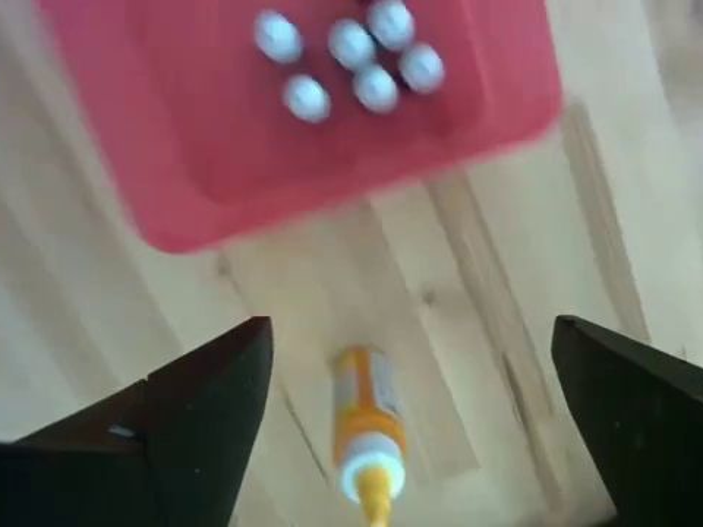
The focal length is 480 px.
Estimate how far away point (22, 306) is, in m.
0.26
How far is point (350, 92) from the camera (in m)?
0.25
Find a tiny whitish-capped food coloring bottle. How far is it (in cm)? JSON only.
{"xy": [368, 419], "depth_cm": 21.6}
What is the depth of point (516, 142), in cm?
24.9
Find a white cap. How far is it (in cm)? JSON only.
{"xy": [397, 27], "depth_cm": 20.8}
